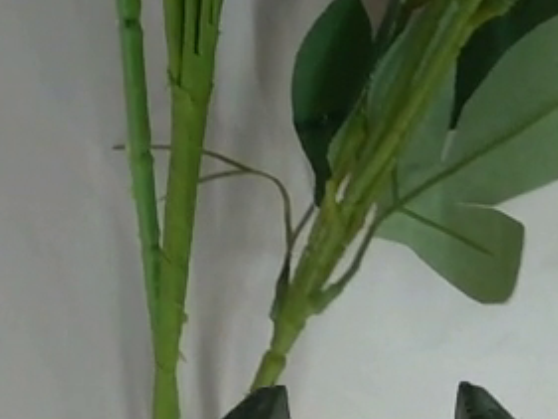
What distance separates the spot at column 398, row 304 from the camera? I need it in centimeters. roughly 21.3 cm
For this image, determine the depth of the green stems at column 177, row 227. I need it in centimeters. roughly 17.5 cm
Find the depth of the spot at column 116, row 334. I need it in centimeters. roughly 22.0 cm
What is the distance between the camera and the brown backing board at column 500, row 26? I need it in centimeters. brown backing board not visible
